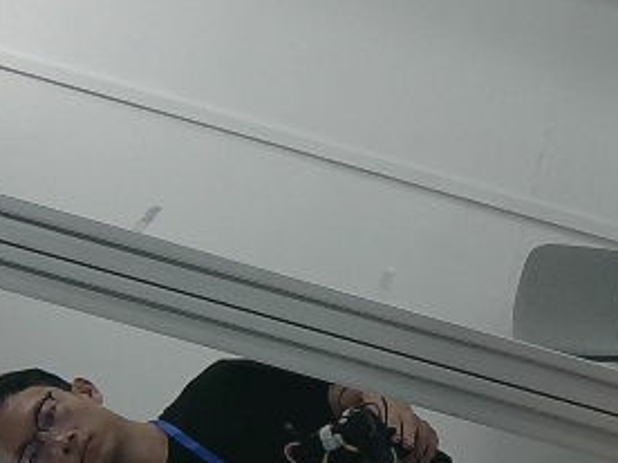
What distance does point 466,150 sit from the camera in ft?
8.812

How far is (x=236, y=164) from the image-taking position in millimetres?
2704

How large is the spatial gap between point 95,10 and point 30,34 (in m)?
0.174

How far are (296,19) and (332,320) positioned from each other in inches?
84.88

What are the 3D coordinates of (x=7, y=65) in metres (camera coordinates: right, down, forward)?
(-0.750, -0.409, 2.768)

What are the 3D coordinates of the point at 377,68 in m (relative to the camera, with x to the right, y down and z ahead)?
(0.179, -0.418, 2.737)

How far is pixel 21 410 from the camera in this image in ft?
5.595

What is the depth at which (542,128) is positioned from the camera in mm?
2689

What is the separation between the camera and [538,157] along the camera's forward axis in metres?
2.675

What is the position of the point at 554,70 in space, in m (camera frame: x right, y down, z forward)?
(0.637, -0.419, 2.716)

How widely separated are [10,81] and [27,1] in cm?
21.4

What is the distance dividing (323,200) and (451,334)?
6.535 feet

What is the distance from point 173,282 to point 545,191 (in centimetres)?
207.3

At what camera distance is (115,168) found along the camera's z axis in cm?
271.5

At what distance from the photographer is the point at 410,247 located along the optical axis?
2648 millimetres

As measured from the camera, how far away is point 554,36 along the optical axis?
8.964 ft

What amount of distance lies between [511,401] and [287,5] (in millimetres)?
2213

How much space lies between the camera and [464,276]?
263.0 cm
